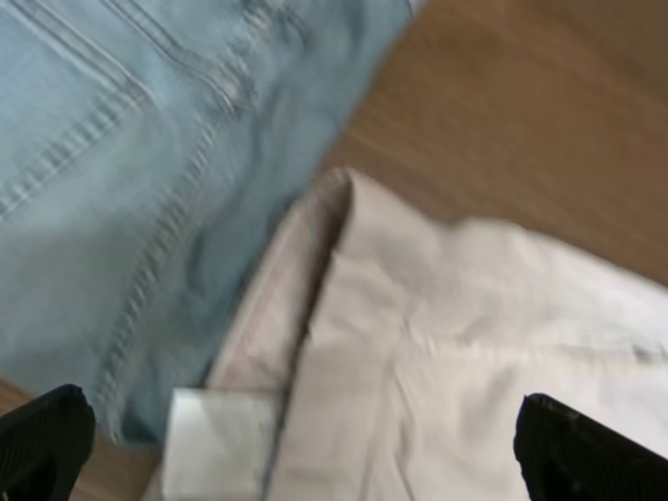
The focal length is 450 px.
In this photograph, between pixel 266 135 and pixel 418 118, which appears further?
pixel 418 118

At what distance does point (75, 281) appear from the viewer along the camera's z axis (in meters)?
0.162

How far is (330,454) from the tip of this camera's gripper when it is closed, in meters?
0.126

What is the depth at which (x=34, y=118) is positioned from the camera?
0.592ft

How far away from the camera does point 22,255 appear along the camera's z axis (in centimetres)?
16.2

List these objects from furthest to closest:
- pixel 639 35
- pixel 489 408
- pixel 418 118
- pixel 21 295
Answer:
pixel 639 35 > pixel 418 118 > pixel 489 408 > pixel 21 295

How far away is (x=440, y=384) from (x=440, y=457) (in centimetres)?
3.4

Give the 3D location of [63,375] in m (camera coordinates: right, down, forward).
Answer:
(-0.099, 0.046, 0.159)

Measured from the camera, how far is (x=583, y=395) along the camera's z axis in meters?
0.259

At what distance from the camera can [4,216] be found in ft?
0.544

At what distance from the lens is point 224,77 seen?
0.203 metres

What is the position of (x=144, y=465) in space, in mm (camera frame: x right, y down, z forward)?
(-84, 95, 193)

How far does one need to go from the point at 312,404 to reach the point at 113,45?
18.9 centimetres

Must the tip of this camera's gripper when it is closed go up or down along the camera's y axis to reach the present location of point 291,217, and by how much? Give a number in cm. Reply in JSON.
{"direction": "up", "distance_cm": 5.0}

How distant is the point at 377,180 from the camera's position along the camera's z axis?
0.256 metres

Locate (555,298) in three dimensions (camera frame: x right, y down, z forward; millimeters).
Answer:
(128, 28, 268)

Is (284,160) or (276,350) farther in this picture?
(284,160)

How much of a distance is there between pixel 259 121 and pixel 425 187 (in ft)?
0.339

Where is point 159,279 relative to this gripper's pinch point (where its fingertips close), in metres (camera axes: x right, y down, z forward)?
(-0.061, -0.023, 0.078)

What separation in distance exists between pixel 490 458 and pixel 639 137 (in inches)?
9.38

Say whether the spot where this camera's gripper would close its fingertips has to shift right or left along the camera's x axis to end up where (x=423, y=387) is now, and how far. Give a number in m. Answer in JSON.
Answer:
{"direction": "right", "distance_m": 0.052}

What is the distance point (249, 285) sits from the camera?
202 millimetres

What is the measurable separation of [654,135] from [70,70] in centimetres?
36.0

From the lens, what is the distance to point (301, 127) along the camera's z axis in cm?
23.2

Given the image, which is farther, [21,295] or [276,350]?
[276,350]

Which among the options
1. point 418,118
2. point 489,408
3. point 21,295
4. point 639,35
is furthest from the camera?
point 639,35

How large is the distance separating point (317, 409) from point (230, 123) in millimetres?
137
